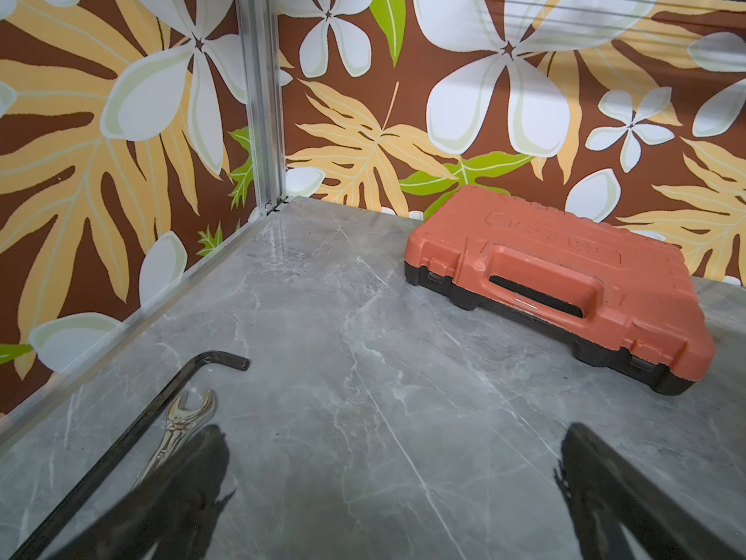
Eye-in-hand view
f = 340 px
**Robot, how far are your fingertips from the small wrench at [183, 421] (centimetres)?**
20.2 cm

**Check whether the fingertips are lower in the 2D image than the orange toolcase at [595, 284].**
Yes

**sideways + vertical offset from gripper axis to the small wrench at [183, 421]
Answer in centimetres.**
Left 14.0 cm and down 11.1 cm

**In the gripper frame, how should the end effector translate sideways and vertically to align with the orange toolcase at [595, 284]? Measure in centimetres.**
Right 18.5 cm and down 7.7 cm

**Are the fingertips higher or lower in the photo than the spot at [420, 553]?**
Higher

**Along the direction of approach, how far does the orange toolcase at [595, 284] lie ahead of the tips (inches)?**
8.0 in

